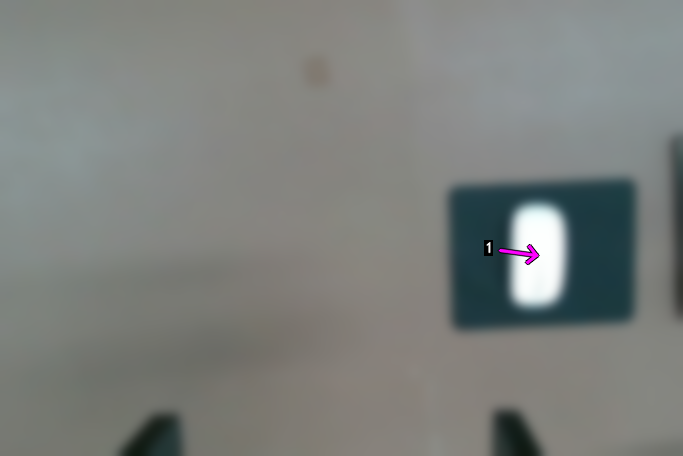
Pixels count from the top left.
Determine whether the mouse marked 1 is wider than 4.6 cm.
yes

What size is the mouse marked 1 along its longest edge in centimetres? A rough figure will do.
11

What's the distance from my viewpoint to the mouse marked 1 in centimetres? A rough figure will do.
57

